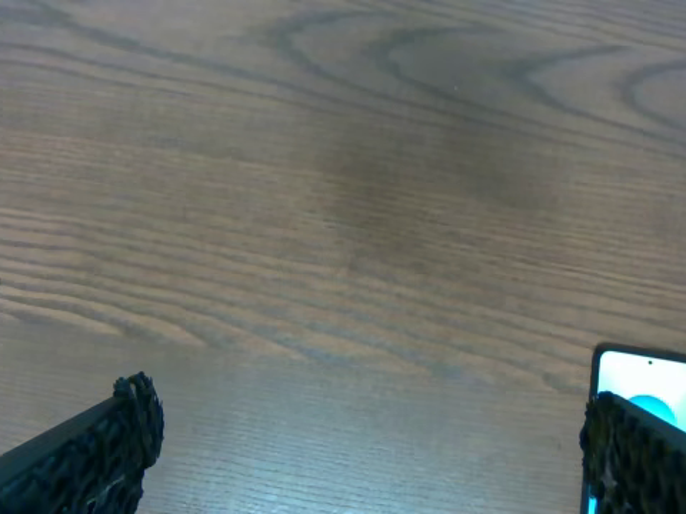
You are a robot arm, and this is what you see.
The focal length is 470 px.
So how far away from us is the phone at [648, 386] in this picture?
Measured from the camera, the phone at [648, 386] is 31 centimetres away.

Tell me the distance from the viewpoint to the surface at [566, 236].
In this image, the depth of the surface at [566, 236] is roughly 34 centimetres.

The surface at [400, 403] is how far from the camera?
Looking through the camera, the surface at [400, 403] is about 32 centimetres away.

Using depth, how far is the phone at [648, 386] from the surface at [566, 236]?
A string stretched from the phone at [648, 386] to the surface at [566, 236] would measure 12 centimetres.

